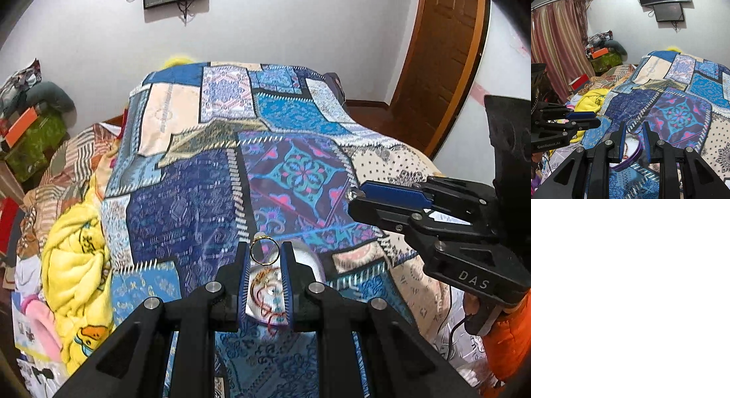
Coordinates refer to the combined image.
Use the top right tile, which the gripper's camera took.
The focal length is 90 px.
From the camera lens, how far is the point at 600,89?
0.59 metres

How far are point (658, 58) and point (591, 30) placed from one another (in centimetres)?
197.0

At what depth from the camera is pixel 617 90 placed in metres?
0.49

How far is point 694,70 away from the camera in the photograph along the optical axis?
0.50m

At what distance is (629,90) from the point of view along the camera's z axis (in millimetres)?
449

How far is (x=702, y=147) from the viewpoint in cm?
17.5

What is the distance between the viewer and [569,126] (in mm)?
108

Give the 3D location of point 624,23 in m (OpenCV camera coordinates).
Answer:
(-0.116, -1.316, 1.233)

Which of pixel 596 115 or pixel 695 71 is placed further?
pixel 695 71

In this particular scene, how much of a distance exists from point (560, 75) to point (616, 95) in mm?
1556

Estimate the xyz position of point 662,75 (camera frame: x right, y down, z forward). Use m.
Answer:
(0.205, -0.154, 0.569)

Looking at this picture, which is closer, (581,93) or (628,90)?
(628,90)

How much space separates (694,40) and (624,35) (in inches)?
46.03

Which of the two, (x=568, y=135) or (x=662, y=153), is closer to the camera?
(x=662, y=153)

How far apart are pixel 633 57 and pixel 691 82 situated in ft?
4.56

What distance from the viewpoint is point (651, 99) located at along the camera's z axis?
33.3cm

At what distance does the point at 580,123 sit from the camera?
0.421 ft
